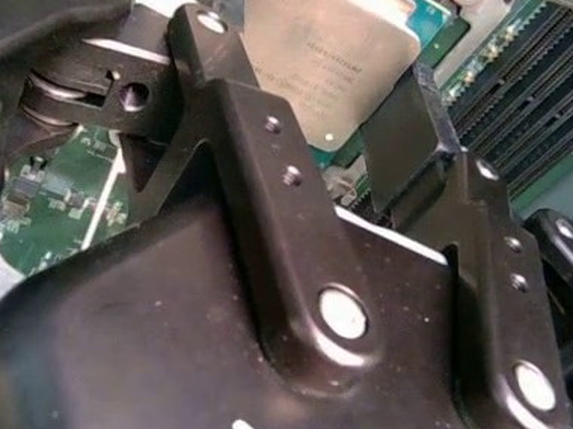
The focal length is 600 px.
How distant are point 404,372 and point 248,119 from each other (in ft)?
0.141

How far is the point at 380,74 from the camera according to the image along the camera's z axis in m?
0.152

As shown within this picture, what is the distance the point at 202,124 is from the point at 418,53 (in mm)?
70

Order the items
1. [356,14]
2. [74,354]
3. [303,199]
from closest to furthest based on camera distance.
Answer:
[74,354], [303,199], [356,14]

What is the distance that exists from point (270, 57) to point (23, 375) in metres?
0.105

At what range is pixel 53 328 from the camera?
0.196ft

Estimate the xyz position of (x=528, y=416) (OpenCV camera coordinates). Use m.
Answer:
(0.031, 0.026, 0.078)

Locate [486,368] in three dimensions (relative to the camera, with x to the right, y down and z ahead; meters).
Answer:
(0.027, 0.021, 0.081)

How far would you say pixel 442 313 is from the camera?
9.4cm

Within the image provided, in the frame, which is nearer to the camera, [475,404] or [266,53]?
[475,404]

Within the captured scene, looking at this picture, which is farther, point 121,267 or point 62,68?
point 62,68

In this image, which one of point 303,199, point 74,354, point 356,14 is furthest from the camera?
point 356,14

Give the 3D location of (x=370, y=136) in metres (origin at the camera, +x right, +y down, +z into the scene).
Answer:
(0.022, -0.021, 0.160)

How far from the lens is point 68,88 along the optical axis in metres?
0.110

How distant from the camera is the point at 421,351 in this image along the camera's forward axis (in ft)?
0.279

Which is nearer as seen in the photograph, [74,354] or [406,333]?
[74,354]

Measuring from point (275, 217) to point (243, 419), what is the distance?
0.026 m

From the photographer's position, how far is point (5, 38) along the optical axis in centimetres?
8.5

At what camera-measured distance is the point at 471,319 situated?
9.1 cm

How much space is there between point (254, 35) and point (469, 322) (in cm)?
8.5

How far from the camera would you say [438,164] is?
5.40 inches

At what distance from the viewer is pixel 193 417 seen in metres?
0.061
